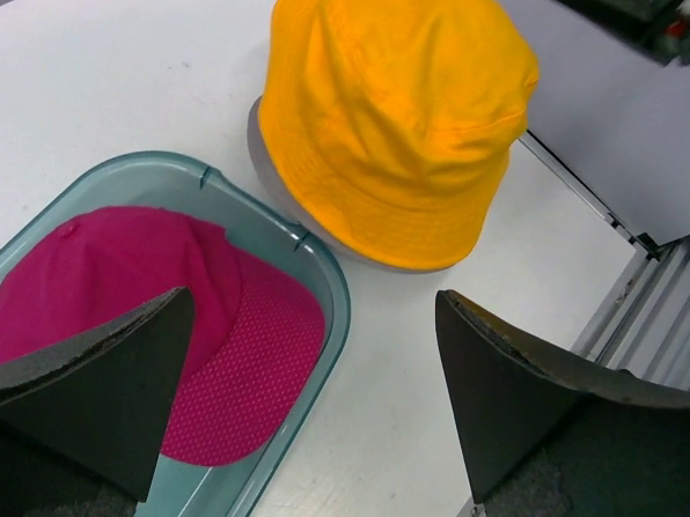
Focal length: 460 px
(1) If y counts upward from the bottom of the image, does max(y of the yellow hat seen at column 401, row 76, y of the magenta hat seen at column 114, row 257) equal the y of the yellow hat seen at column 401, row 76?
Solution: yes
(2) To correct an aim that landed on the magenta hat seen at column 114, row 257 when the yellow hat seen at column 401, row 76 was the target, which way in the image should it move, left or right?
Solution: right
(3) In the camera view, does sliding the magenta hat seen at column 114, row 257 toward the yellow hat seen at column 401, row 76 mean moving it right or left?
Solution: right
